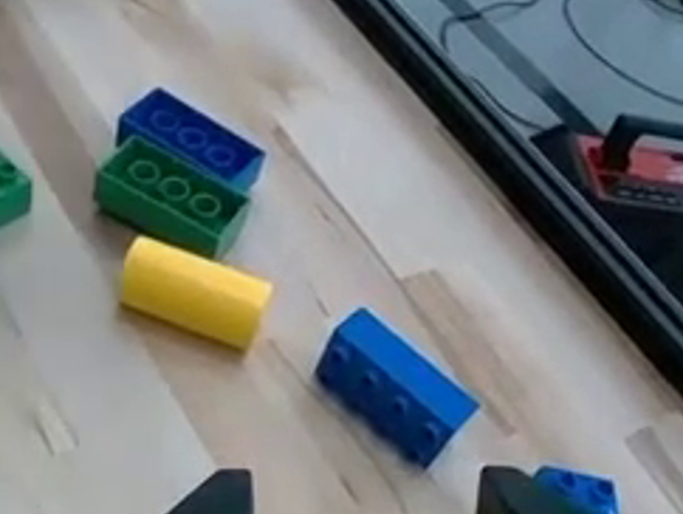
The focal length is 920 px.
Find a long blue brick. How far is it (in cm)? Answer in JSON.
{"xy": [162, 120], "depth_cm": 43.8}
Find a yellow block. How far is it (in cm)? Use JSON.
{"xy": [182, 289], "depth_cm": 37.8}
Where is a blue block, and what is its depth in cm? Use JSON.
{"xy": [376, 374], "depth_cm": 36.9}
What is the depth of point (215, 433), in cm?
36.9
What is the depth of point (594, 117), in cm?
223.3
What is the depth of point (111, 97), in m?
0.471
